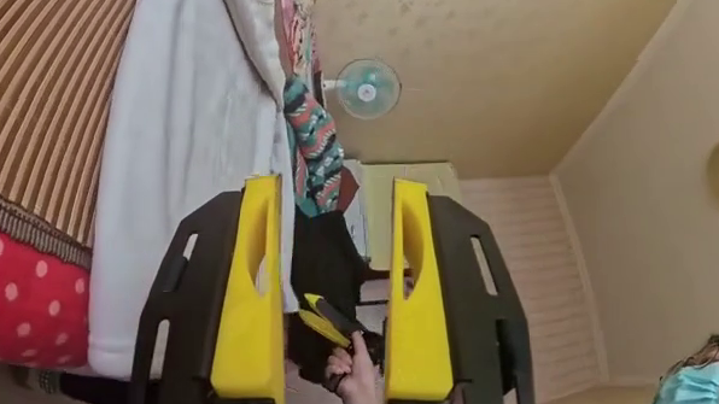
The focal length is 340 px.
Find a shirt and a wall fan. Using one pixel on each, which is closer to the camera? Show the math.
Shirt: pixel (180, 104), depth: about 32.0 cm
Wall fan: pixel (364, 88), depth: about 209.8 cm
Depths: 32.0 < 209.8
Closer: shirt
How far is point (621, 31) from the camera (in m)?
2.037
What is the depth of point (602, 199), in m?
3.099
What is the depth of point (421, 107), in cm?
274.9
